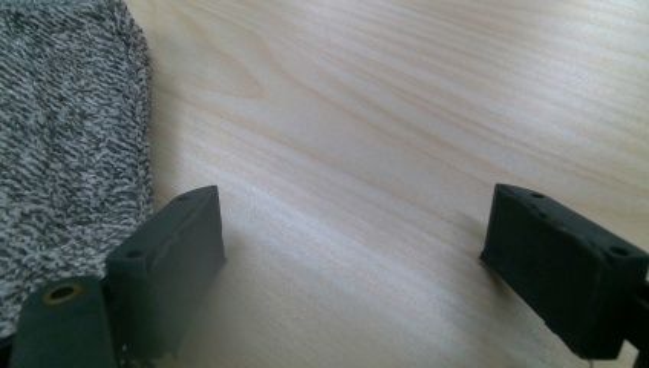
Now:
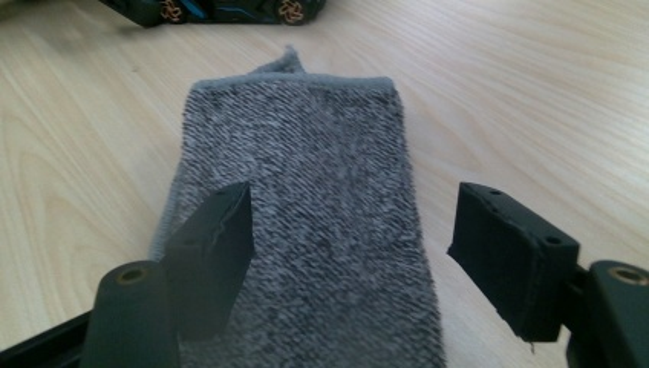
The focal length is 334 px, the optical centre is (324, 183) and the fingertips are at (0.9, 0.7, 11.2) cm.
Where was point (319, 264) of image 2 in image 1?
out of view
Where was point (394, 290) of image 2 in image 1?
[81, 263]
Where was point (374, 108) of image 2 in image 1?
[87, 28]
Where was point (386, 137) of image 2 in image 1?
[105, 64]
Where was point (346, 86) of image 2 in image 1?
[46, 4]
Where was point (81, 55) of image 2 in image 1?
out of view
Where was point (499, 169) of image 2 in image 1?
[286, 92]
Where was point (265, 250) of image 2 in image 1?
out of view
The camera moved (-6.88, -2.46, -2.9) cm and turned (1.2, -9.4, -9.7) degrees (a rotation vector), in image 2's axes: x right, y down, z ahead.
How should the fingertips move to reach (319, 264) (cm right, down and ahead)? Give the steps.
In image 1: out of view, so can't triangulate
Depth ≈ 10.9 cm
Right of the camera = (x − centre x) × depth / focal length = (319 − 324) × 10.9 / 334 = -0.2 cm
Down from the camera = (y − centre y) × depth / focal length = (264 − 183) × 10.9 / 334 = 2.6 cm
From the fingertips = (right, down, depth) − fingertips = (-0.2, 2.6, 10.9) − (0.9, 0.7, 11.2) = (-1.1, 1.9, -0.3) cm
Between the fingers? maybe
